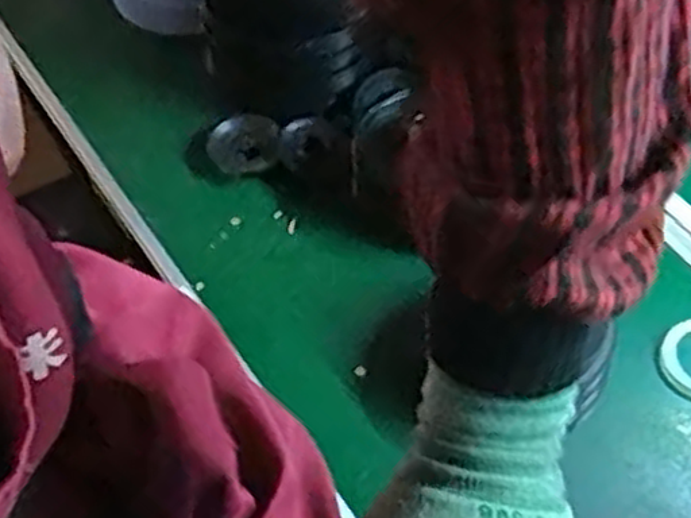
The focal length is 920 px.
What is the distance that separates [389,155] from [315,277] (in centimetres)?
10.6

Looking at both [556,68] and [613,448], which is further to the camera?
[613,448]

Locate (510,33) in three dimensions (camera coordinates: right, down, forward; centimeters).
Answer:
(4.9, -6.7, 27.1)

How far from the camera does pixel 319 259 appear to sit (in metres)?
0.681

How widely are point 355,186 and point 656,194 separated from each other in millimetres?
407

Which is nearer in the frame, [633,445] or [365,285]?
[633,445]

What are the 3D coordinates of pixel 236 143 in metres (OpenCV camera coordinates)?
(-0.085, -0.090, 0.723)

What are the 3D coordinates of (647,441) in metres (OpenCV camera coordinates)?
(0.197, 0.120, 0.591)

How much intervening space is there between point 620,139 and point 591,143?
1.1 centimetres

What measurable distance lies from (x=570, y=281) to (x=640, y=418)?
1.101 ft

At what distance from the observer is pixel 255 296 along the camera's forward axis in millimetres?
666

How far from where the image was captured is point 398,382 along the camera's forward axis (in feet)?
2.019

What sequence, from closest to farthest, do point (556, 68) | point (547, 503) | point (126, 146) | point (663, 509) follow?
point (556, 68)
point (547, 503)
point (663, 509)
point (126, 146)

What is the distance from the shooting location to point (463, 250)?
319 mm

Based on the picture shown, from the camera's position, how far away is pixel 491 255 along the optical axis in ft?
1.018

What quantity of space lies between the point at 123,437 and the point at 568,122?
0.258 metres

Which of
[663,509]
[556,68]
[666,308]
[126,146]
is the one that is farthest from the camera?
[126,146]

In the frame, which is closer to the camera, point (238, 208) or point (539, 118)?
point (539, 118)

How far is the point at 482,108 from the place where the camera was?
28.9 centimetres

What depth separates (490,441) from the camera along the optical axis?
34.1 centimetres

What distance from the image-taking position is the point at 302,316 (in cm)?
65.6

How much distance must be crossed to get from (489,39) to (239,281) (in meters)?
0.425

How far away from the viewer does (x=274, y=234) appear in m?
0.692
